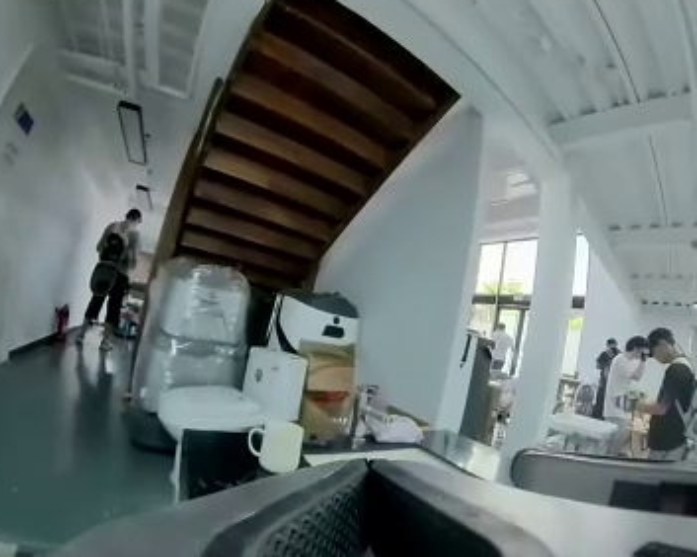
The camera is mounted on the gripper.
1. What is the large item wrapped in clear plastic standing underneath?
It is standing underneath the wooden staircase.
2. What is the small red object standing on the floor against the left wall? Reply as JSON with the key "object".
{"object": "fire extinguisher"}
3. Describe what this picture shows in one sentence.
It shows a bright indoor space with white walls and a wooden staircase overhead, with wrapped equipment and a mug in front of it and several people standing in the background.
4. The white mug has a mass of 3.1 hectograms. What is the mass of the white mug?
The white mug has a mass of 3.1 hectograms.
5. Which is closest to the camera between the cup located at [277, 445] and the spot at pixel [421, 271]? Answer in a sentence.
Measured from the camera, the closer of the cup located at [277, 445] and the spot at pixel [421, 271] is the cup located at [277, 445].
